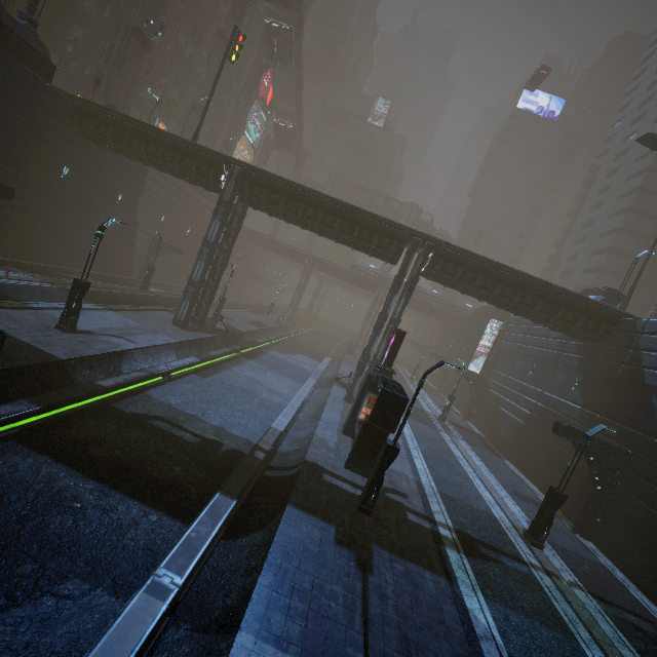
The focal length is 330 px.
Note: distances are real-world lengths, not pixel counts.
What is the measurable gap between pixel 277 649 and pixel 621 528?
1770cm

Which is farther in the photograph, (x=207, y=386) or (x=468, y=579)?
(x=207, y=386)

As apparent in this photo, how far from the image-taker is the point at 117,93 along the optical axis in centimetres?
3059

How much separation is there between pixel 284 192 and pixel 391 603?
70.2 ft

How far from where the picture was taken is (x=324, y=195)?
21.1 m

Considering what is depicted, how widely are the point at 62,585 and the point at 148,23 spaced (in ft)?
140

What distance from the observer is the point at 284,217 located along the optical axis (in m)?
23.2

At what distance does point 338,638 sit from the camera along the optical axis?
21.2 feet

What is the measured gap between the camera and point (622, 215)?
155 feet

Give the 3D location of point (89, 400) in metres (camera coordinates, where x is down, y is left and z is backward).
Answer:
(2.70, 8.89, -12.24)

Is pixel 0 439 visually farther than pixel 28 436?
No

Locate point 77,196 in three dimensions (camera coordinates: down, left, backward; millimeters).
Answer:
(-10528, 20033, -26219)

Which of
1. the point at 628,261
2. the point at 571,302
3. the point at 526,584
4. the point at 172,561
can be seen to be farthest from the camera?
the point at 628,261

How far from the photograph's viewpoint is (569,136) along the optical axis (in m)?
75.8

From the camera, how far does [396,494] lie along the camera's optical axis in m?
13.0

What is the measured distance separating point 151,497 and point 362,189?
68602mm

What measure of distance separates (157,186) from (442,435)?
3591 cm

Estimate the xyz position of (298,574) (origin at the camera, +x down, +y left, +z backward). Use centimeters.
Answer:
(562, 69, -751)

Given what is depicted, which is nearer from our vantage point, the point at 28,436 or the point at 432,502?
the point at 28,436

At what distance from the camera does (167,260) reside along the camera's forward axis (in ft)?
133

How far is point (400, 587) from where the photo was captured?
8.38m

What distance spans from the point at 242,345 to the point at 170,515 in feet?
64.0

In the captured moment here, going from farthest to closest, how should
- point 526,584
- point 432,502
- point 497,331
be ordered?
point 497,331, point 432,502, point 526,584
